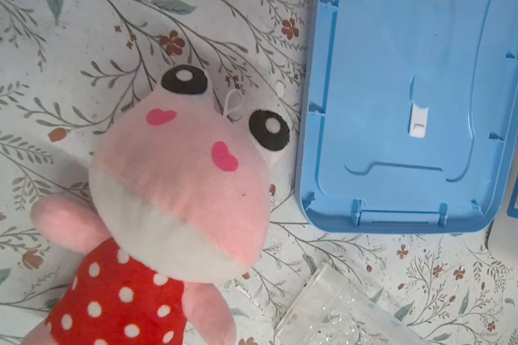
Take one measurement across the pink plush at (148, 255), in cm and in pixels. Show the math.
Real size ≈ 11.3 cm
Opposite edges: (33, 222), (229, 279)
Size in the image = sqrt((229 - 33)^2 + (279 - 222)^2) = 204 px
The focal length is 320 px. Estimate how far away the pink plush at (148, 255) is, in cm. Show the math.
Distance = focal length * real size / size in the image = 320 * 11.3 / 204 = 17.7 cm
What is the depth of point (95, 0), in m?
0.20
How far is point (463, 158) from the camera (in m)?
0.33
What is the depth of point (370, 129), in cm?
28.4
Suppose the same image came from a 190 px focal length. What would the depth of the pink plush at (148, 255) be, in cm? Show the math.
Distance = focal length * real size / size in the image = 190 * 11.3 / 204 = 10.5 cm
